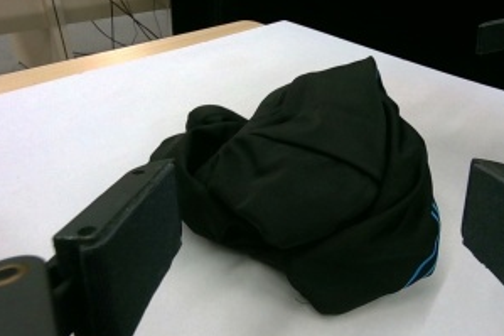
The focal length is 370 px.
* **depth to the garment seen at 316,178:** 20.6 centimeters
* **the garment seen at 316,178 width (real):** 14.8 centimeters
